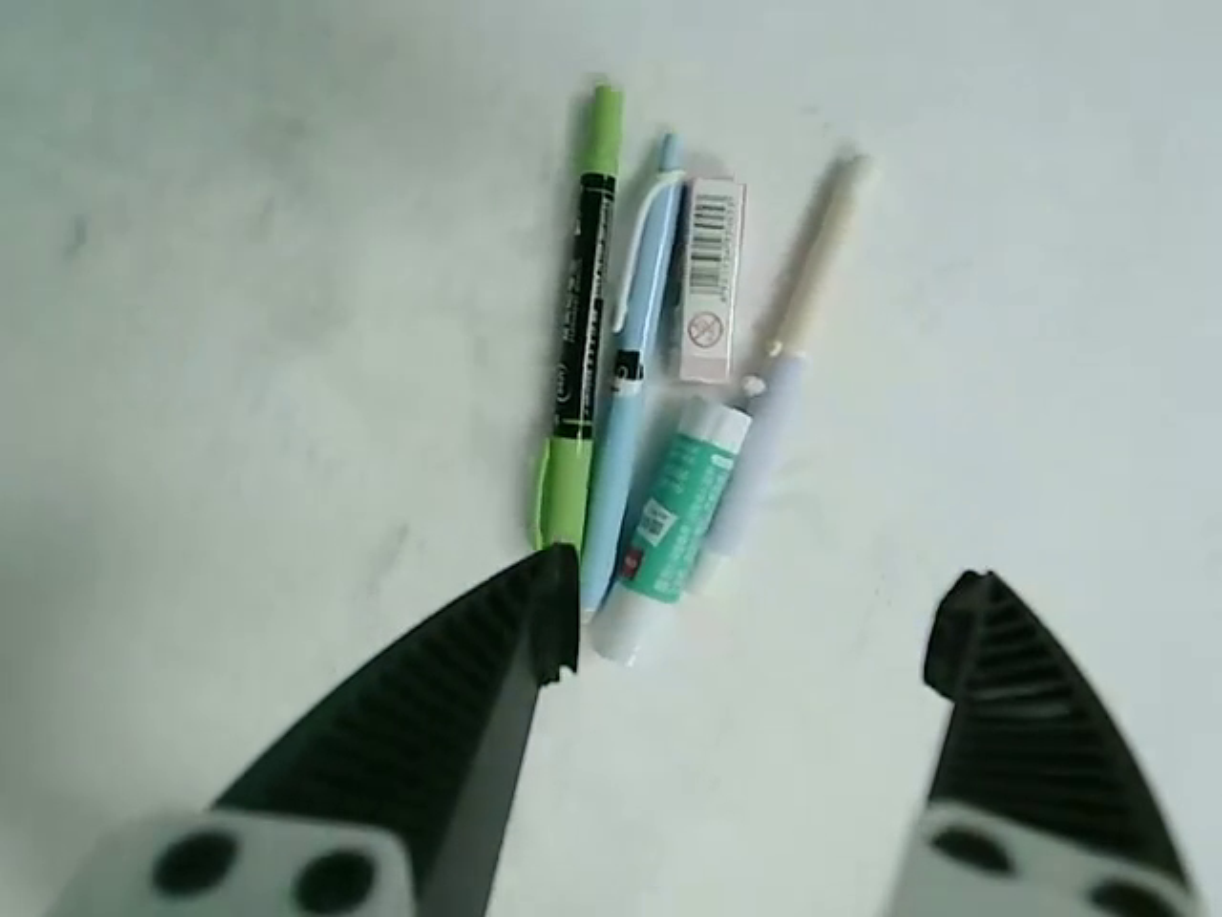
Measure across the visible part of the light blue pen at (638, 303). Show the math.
True size ≈ 14.4 cm
Endpoints: (584, 613), (669, 134)
Size in the image = √((669 - 584)² + (613 - 134)²) = 486 px
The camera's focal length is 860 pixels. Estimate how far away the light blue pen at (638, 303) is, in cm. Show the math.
Distance from the camera = focal length × true size / size in the image = 860 × 14.4 / 486 = 25.5 cm
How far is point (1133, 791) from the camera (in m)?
0.082
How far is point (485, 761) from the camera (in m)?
0.096
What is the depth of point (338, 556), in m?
0.247
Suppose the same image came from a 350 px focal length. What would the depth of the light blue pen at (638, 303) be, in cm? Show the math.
Distance from the camera = focal length × true size / size in the image = 350 × 14.4 / 486 = 10.4 cm
